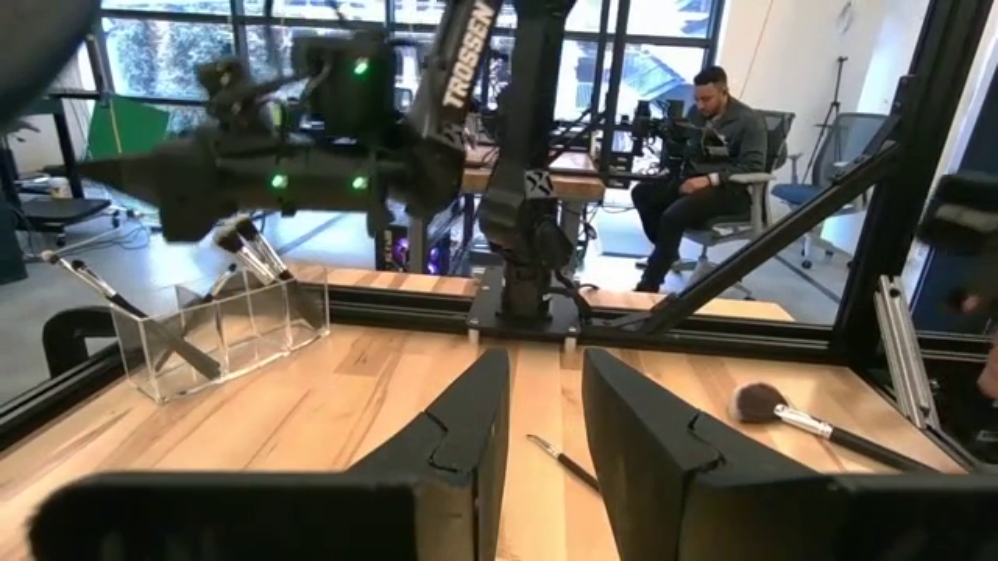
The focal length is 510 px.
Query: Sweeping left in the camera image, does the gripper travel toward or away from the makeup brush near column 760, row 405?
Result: away from
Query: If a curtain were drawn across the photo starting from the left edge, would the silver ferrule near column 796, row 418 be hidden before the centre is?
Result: no
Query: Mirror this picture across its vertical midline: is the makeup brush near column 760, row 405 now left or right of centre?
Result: left
